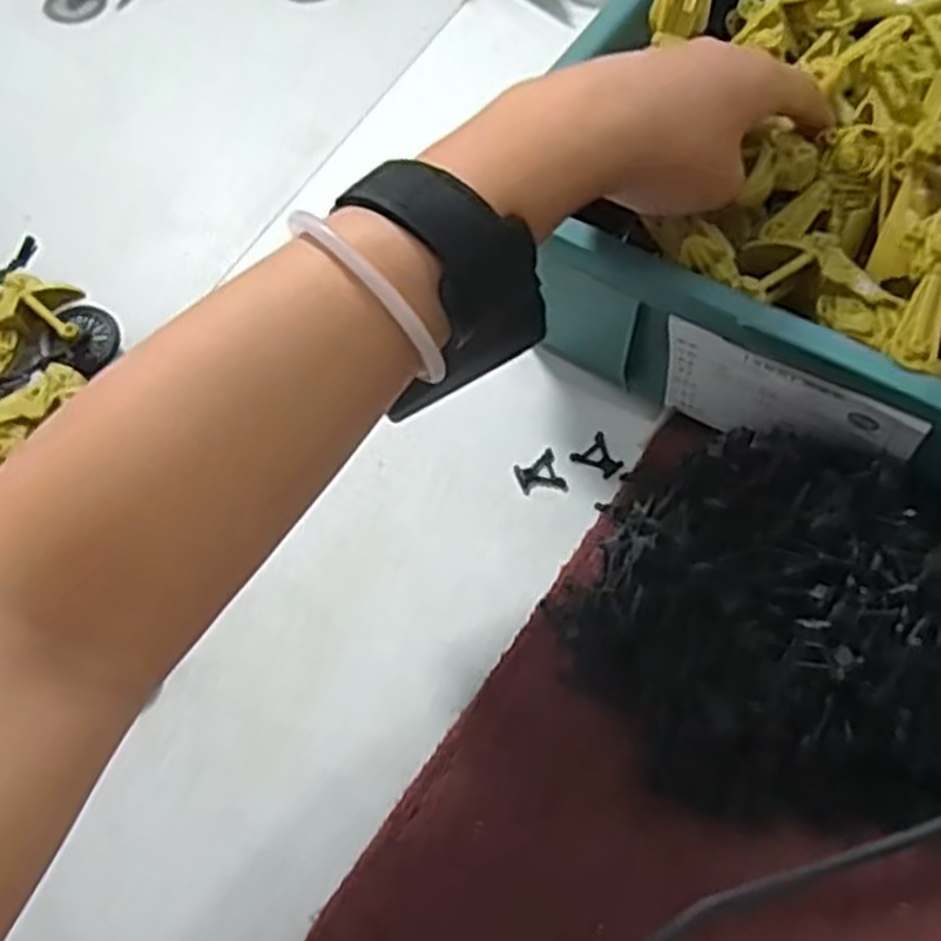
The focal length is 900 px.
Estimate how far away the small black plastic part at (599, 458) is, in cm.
42.6
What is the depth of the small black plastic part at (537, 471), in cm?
42.3
